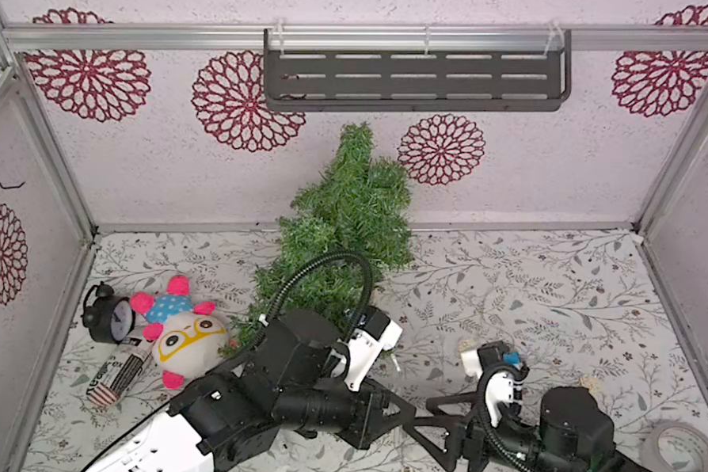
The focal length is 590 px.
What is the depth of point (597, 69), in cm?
101.2
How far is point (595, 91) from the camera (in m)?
1.051
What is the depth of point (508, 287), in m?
1.138
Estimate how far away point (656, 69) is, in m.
1.014
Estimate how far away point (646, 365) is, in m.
1.026
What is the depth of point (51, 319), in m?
1.150
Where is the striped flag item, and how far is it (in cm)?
(109, 382), 96.6 cm
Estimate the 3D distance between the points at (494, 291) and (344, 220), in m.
0.377
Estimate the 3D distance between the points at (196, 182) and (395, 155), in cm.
40.4
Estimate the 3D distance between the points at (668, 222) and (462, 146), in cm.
47.7
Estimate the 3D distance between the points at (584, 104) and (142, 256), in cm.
89.4
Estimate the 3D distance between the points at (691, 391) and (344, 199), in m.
0.676
